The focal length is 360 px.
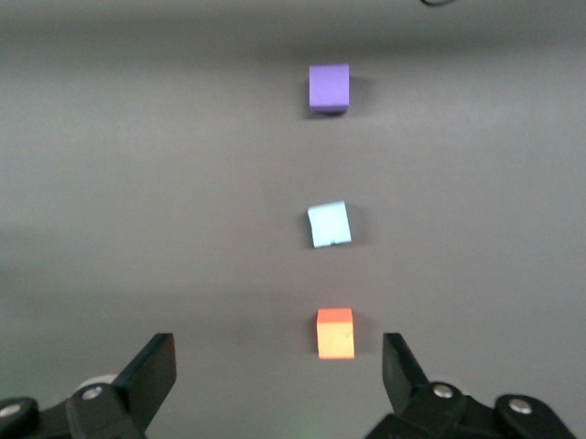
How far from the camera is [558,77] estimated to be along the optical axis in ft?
1.857

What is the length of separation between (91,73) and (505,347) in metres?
0.902

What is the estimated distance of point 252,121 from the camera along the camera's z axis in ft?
2.053

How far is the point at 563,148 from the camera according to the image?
57.9 centimetres

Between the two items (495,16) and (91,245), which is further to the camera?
(91,245)

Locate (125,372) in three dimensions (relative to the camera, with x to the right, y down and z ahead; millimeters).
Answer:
(-58, 52, 120)

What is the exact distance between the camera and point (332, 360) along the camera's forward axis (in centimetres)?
66.6

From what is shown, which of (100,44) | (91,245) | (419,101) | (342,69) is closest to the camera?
(342,69)

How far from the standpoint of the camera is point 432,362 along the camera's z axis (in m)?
0.647

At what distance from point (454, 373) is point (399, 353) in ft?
2.039

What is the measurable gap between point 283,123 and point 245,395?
20.69 inches

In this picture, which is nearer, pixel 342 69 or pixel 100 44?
pixel 342 69

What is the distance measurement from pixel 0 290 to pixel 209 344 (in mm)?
450

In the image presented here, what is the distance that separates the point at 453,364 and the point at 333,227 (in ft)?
1.108

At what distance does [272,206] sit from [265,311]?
200 mm

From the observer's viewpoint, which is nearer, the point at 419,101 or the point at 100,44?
the point at 419,101

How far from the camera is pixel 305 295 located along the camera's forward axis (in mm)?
656

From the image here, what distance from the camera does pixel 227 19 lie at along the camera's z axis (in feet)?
1.995

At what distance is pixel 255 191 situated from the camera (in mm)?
641

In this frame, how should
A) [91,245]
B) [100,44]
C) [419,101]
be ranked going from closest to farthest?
1. [419,101]
2. [100,44]
3. [91,245]

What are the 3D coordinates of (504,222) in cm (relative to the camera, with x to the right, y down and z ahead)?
(35.8, 0.3, 60.3)

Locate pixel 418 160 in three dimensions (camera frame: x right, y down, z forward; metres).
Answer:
(0.211, -0.104, 0.605)

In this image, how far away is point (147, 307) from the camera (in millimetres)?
692
